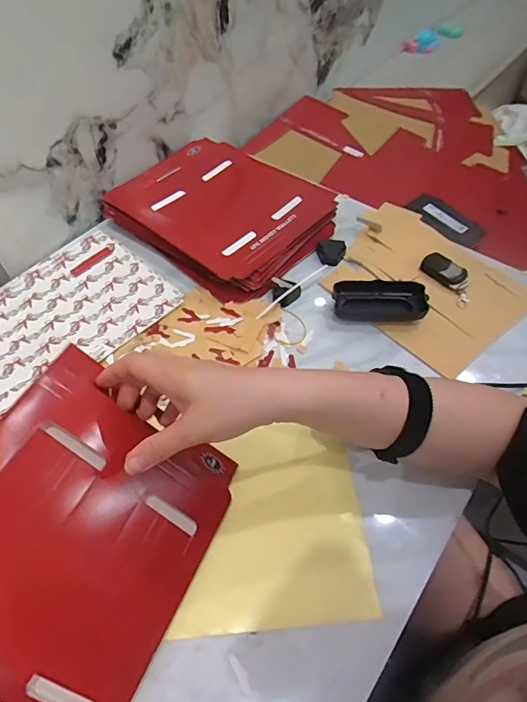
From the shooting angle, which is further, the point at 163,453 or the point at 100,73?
the point at 100,73

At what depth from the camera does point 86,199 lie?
64.7 cm

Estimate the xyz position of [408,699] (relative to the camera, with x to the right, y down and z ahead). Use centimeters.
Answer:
(14.4, 34.8, 45.5)

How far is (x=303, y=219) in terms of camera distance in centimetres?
63.7

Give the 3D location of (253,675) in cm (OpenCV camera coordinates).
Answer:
(-0.8, 25.0, 35.2)

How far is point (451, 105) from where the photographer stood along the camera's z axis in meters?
0.982

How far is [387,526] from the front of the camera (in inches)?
16.43

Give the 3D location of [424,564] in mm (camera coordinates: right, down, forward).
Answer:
(140, 186, 397)

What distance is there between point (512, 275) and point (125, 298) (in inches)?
19.84

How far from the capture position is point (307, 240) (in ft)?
2.115

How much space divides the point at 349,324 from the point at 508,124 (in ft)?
4.038

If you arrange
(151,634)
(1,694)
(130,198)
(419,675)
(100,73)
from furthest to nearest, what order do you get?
(130,198) > (100,73) > (419,675) > (151,634) > (1,694)

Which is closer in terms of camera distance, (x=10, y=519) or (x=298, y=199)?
(x=10, y=519)

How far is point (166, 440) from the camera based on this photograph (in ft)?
1.084

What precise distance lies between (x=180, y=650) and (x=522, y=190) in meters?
0.962

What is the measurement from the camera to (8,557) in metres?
0.304

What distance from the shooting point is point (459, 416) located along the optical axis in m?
0.377

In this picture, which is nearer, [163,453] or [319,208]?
[163,453]

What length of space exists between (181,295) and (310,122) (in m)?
0.584

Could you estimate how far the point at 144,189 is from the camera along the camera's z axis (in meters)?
0.654

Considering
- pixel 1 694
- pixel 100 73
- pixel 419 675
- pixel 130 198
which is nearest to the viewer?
pixel 1 694

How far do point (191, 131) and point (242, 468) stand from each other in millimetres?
568

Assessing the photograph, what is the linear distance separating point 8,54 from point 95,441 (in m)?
0.453
